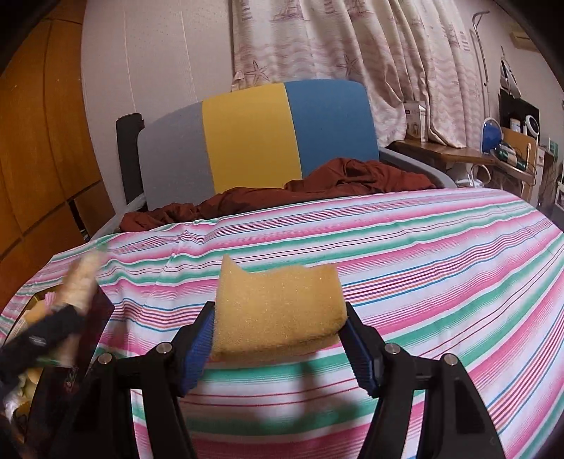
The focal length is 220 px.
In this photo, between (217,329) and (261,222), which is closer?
(217,329)

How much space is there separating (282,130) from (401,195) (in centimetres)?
61.1

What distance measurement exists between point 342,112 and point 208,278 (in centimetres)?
90.3

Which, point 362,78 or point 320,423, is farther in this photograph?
point 362,78

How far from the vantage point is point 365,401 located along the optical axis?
0.11 m

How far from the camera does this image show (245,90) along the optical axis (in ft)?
2.52

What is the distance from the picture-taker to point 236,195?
1.419 feet

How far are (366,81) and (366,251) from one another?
3.446ft

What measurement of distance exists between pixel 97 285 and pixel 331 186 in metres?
0.51

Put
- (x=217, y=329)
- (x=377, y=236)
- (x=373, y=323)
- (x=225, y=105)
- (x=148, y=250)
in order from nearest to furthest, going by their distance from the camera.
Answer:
(x=217, y=329) < (x=373, y=323) < (x=377, y=236) < (x=148, y=250) < (x=225, y=105)

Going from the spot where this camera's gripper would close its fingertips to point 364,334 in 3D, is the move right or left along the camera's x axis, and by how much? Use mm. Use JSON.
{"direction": "right", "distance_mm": 38}

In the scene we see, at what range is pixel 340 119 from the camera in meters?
0.80

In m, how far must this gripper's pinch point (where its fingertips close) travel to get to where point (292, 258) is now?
0.14

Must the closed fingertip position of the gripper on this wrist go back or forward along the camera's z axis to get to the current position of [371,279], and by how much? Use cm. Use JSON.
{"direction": "forward", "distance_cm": 8.9}

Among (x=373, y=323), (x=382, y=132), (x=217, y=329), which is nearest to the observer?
(x=217, y=329)

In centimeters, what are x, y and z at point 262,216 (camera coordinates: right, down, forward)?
(-2.5, -5.3, 38.3)

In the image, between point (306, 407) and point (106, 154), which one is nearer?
point (306, 407)

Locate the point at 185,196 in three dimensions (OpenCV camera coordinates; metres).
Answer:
(-0.413, -0.230, 0.907)

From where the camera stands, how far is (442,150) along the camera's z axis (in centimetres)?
69.9

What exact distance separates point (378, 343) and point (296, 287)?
0.05m

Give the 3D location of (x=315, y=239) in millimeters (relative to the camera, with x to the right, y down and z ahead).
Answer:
(54, -9, 298)

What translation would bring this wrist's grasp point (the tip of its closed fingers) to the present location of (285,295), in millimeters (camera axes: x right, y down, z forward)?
(3, -11, -20)

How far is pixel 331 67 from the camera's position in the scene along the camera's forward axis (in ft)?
2.71

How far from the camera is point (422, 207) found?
334mm

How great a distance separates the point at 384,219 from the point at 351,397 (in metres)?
0.28

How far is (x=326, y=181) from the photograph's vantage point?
0.52 m

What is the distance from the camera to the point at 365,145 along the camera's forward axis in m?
0.84
